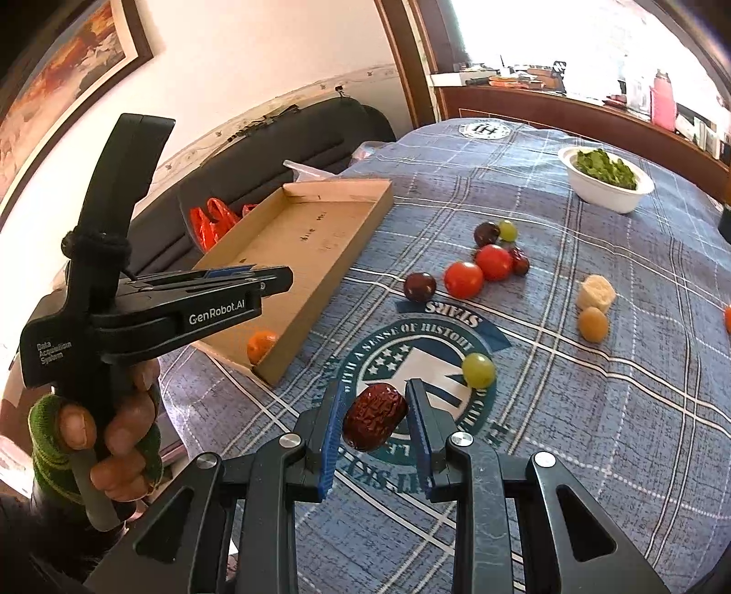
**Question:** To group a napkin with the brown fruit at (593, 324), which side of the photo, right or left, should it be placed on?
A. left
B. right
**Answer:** B. right

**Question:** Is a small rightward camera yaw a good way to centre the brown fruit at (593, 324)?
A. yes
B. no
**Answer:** A. yes

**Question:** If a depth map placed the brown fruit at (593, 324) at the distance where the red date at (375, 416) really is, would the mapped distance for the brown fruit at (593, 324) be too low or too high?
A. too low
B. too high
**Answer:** A. too low

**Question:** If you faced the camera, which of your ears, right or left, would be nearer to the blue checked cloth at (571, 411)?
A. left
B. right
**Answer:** A. left

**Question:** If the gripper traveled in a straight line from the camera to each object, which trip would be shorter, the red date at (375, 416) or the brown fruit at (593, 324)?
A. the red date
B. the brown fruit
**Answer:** A. the red date

